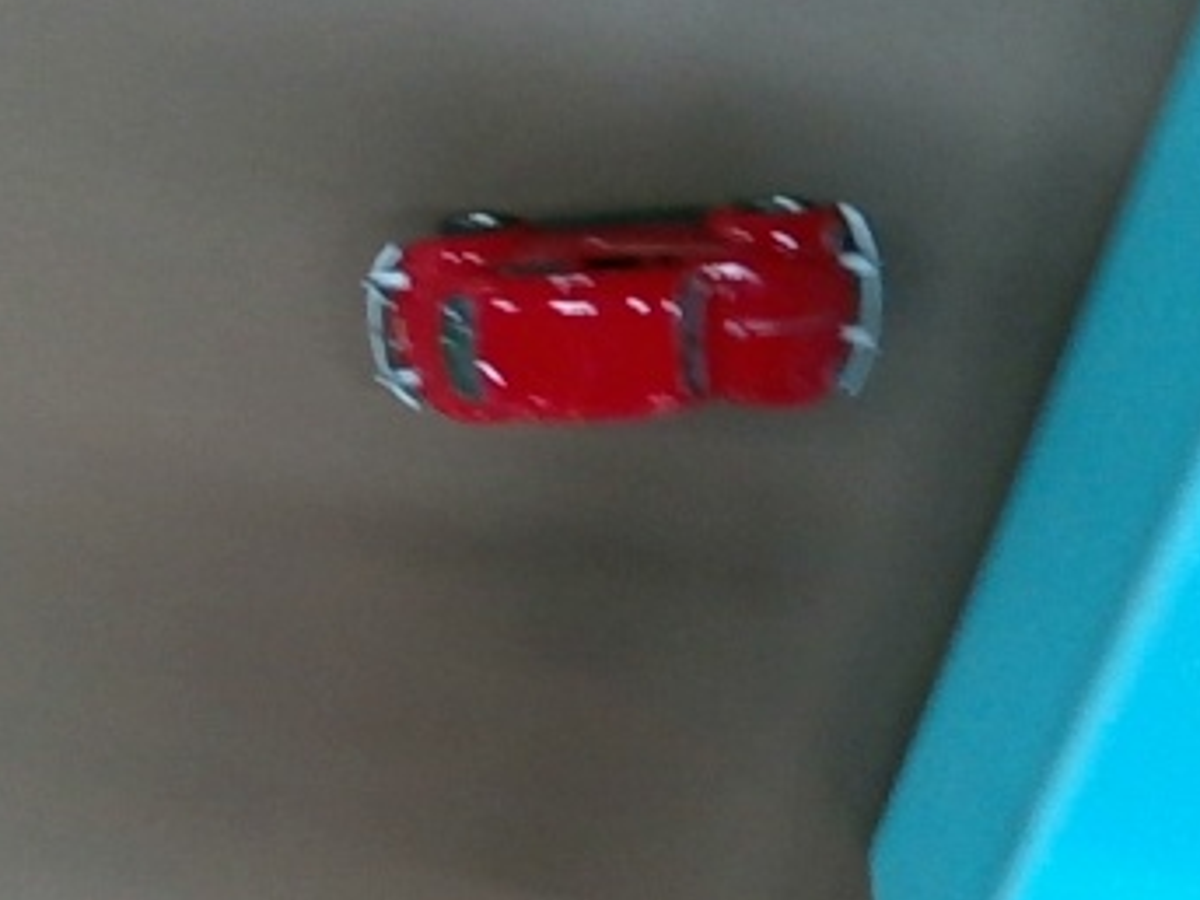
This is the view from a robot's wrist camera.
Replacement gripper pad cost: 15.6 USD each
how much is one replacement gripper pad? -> One replacement gripper pad costs 15.6 USD.
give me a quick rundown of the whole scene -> A shiny red model car with silver bumpers sits on a plain brownish-grey surface, seen from above. A bright cyan object with a straight edge comes in from the right side. The picture is a bit blurry and nothing else is clearly visible.
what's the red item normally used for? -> It's a toy or model car, used for play or display.
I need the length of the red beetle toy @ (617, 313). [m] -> 0.119
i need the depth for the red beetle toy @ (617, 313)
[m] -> 0.301
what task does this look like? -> Possibly picking up a small car
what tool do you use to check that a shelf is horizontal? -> A spirit level
